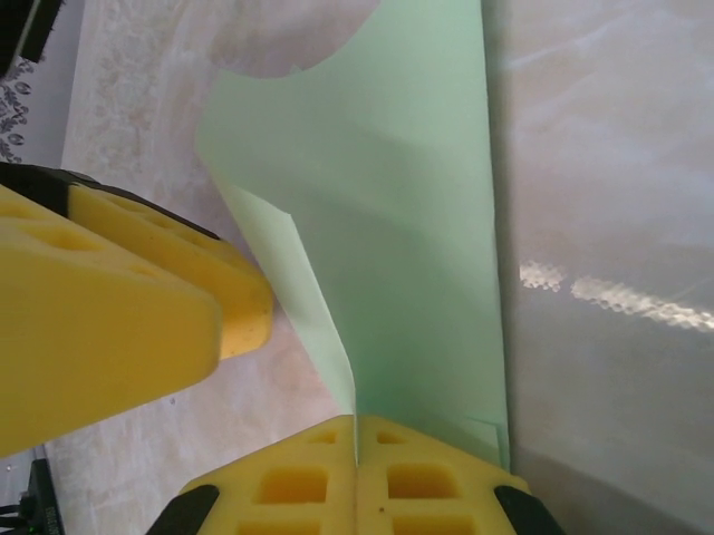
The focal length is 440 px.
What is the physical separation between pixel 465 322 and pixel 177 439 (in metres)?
0.15

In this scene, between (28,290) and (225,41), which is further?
(225,41)

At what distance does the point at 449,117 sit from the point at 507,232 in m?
0.03

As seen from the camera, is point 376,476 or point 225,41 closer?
point 376,476

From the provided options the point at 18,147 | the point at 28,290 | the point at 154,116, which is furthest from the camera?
the point at 18,147

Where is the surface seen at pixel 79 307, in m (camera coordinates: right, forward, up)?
(-0.039, 0.061, -0.005)

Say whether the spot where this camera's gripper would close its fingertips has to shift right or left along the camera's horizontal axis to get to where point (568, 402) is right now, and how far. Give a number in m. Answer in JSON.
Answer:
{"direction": "right", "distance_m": 0.035}

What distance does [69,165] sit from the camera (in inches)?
17.21

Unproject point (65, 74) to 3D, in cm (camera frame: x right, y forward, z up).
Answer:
(-33.6, 49.9, 22.8)

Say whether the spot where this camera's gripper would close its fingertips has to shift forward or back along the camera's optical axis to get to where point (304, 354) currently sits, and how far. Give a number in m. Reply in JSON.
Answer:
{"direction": "forward", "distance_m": 0.034}

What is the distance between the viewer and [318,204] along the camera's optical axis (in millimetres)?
128

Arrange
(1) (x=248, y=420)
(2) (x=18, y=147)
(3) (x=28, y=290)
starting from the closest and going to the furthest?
(3) (x=28, y=290) < (1) (x=248, y=420) < (2) (x=18, y=147)

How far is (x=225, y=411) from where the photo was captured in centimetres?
15.7

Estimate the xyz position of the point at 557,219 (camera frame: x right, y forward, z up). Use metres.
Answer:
(0.036, 0.078, 0.010)

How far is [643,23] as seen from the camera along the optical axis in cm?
7.1

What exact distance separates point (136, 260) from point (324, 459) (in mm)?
46

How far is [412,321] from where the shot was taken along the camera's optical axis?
9.8 cm

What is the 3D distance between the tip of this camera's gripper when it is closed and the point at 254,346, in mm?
33

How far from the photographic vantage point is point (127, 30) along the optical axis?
1.056 ft

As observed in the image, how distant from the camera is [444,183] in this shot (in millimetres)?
95

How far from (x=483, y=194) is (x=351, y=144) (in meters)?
0.04

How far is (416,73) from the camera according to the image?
0.339 feet

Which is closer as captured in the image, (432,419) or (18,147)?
(432,419)

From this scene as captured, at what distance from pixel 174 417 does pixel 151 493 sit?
4.3cm

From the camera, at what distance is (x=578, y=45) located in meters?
0.08

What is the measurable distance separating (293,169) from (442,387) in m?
0.08

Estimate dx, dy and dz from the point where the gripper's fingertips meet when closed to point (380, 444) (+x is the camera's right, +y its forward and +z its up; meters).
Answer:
(0.004, -0.016, 0.005)
